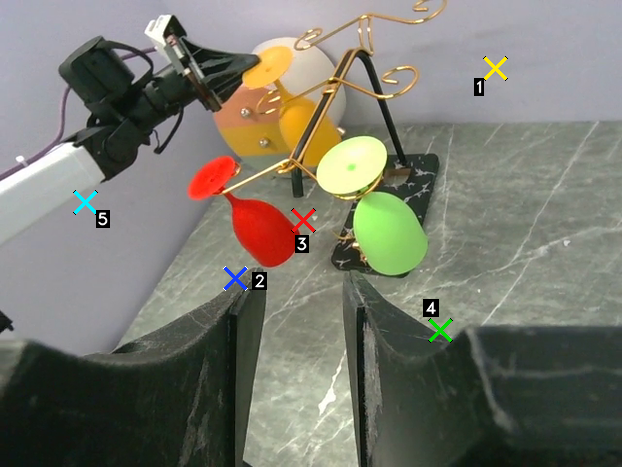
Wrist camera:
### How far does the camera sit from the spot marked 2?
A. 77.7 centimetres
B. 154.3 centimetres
A

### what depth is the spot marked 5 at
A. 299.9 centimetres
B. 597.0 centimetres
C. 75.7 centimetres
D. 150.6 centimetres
C

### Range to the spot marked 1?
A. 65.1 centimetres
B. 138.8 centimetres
A

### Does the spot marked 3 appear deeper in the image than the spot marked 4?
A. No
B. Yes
B

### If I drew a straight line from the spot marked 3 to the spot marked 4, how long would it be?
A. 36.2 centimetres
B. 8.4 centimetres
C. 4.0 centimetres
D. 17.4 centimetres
A

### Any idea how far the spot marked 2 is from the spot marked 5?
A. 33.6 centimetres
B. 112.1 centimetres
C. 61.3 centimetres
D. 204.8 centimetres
A

